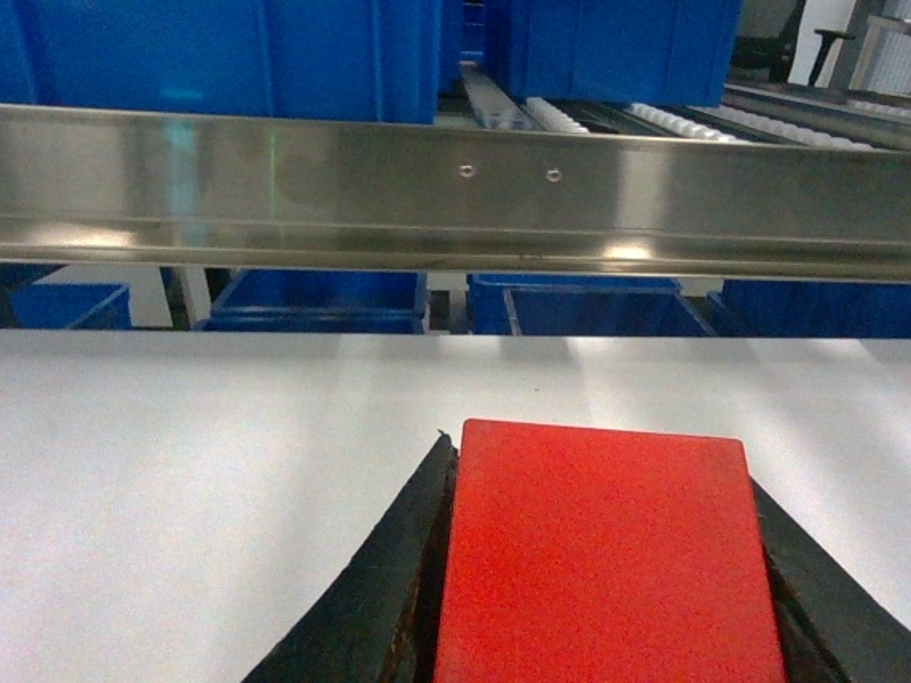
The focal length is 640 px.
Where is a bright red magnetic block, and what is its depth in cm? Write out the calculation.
Location: (607, 562)
Opposite edges: (449, 551), (761, 551)
Apparent size = 761 - 449 = 312 px
True size ≈ 3.5 cm
Distance from the camera = focal length × true size / apparent size = 640 × 3.5 / 312 = 7.2 cm
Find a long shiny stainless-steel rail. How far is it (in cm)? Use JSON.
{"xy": [316, 208], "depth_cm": 40.7}
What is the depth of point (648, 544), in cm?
7.0
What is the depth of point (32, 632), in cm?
30.6
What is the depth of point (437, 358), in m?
0.511
